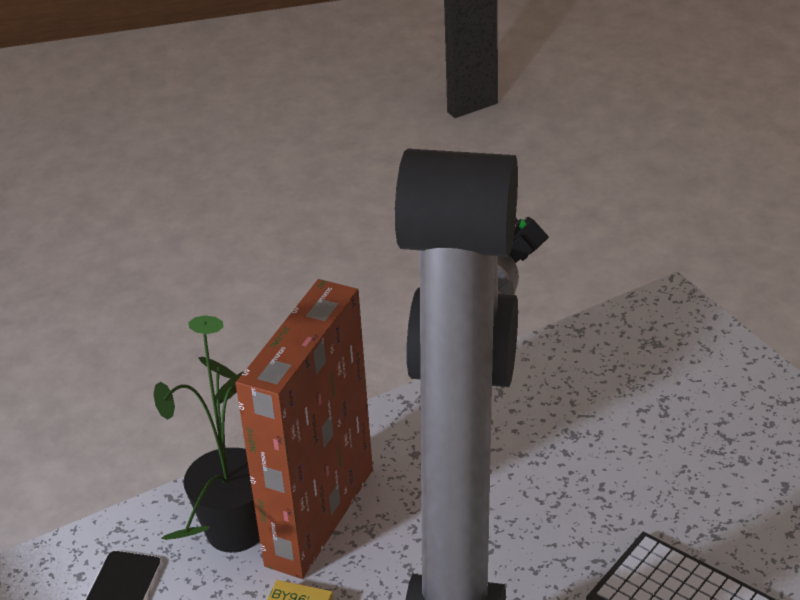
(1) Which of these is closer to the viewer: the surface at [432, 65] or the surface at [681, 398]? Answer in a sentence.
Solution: It looks like the surface at [681, 398] is nearer.
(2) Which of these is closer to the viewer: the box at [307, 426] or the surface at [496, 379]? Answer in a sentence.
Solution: It looks like the surface at [496, 379] is nearer.
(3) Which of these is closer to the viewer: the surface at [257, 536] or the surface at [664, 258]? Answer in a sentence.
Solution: It looks like the surface at [257, 536] is nearer.
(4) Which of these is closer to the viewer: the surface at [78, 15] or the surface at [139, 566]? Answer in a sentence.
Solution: It looks like the surface at [139, 566] is nearer.
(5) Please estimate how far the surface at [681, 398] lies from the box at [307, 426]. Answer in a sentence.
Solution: I get 1.9 feet.
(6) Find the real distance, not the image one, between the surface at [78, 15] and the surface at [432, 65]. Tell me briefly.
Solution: Close to 3.6 feet.
